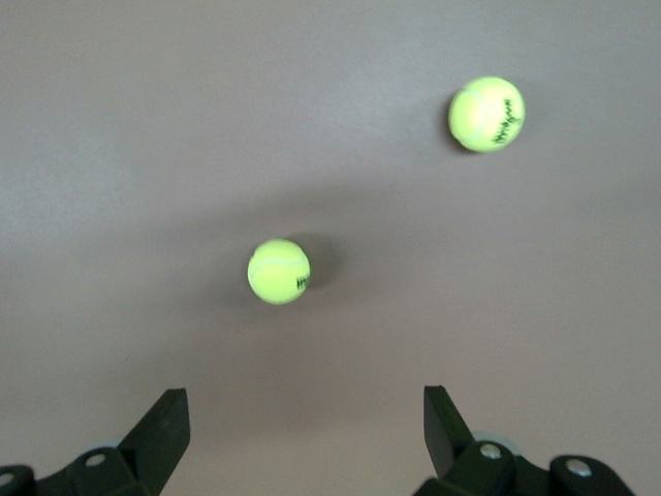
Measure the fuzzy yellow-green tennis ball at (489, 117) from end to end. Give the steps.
Physical size ≈ 6.9 cm
Opposite edges: (462, 89), (512, 140)
Apparent size = √((512 - 462)² + (140 - 89)²) = 71 px
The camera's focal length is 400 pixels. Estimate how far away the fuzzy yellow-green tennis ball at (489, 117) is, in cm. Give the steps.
Distance = focal length × physical size / apparent size = 400 × 6.9 / 71 = 38.9 cm
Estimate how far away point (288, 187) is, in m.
0.449
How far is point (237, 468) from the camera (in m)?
0.540
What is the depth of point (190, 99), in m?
0.429
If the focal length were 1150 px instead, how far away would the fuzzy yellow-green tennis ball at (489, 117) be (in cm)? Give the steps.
Distance = focal length × physical size / apparent size = 1150 × 6.9 / 71 = 111.8 cm
